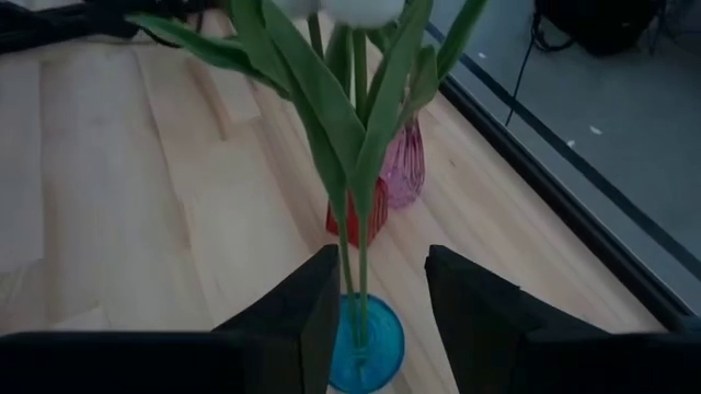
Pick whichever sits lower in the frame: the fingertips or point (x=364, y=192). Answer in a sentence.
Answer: The fingertips are lower in the frame.
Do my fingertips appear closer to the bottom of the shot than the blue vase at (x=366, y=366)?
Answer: No.
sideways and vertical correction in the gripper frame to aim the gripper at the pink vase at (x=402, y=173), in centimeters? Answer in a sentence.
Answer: The in-plane displacement from the gripper axis to the pink vase at (x=402, y=173) amounts to 4.2 centimeters right and 5.5 centimeters down.
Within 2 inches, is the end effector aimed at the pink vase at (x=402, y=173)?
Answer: No.
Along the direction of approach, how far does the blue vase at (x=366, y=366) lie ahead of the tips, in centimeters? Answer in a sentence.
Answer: The forward distance from the fingertips along the approach axis to the blue vase at (x=366, y=366) is 11.7 centimeters.
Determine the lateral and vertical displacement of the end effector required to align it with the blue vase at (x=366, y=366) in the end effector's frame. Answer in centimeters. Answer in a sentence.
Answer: The in-plane displacement from the gripper axis to the blue vase at (x=366, y=366) amounts to 0.1 centimeters left and 16.2 centimeters down.
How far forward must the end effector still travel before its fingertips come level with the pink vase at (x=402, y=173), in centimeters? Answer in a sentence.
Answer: The fingertips would come level with the pink vase at (x=402, y=173) after a forward move of 28.1 centimeters.
